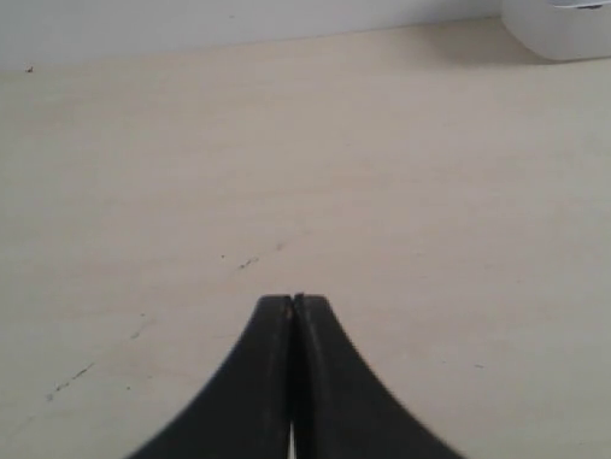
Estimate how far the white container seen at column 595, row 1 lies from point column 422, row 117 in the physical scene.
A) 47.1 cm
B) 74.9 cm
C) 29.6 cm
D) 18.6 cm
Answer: D
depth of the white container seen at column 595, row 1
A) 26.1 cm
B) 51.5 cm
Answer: B
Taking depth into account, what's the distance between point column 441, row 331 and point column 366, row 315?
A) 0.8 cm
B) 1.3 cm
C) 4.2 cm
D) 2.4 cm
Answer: C
